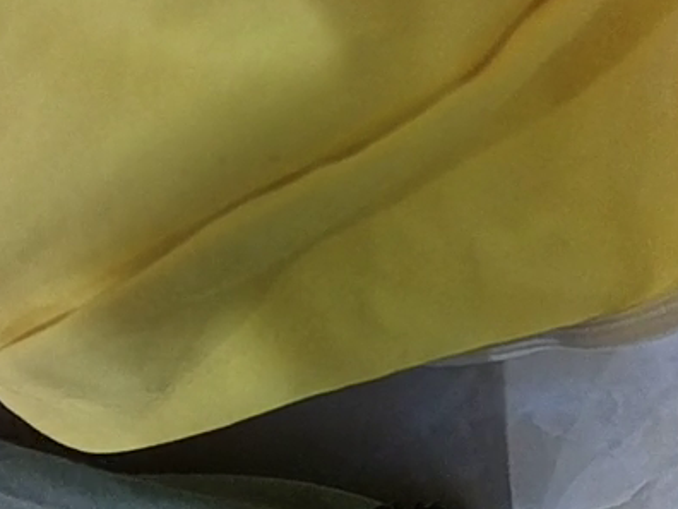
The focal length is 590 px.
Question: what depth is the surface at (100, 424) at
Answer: 3.5in

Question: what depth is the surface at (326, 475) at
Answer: 6.3in

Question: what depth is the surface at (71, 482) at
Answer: 6.9in

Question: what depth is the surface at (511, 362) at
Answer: 5.4in

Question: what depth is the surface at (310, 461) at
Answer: 6.2in

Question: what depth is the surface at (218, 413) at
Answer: 3.5in

